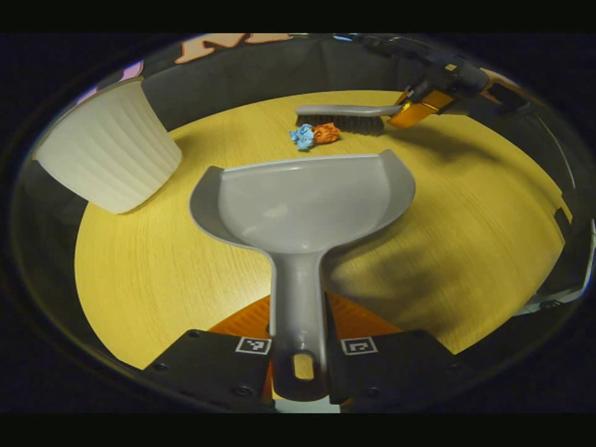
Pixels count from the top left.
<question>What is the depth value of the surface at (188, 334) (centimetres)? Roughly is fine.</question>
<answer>Roughly 7 cm from the viewpoint.</answer>
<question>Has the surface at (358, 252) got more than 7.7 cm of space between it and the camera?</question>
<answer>Yes.</answer>
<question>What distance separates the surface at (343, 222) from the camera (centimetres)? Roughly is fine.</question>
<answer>18 cm from the camera.</answer>
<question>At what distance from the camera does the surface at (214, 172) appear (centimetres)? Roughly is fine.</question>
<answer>Looks like 21 cm.</answer>
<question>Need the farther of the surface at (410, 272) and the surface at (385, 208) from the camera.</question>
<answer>My answer is the surface at (385, 208).</answer>
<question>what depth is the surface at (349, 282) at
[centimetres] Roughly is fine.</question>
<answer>About 15 cm.</answer>
